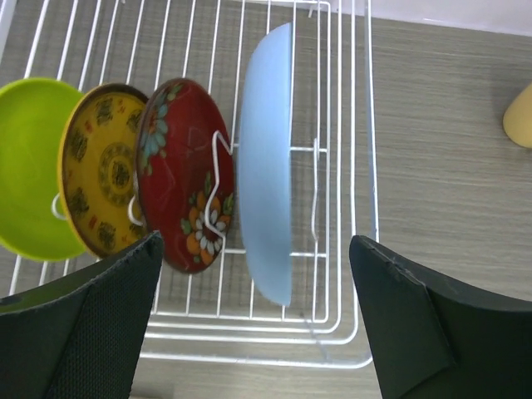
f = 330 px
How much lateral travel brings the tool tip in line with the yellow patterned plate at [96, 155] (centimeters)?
Left 12.8 centimeters
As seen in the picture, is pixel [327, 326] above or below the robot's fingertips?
Below
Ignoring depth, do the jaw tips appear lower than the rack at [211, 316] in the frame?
No
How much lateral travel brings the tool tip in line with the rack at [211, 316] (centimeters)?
Left 5.1 centimeters
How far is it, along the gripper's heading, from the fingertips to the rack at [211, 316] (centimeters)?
3.8 centimeters
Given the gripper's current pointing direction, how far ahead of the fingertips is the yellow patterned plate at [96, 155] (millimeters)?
108 millimeters
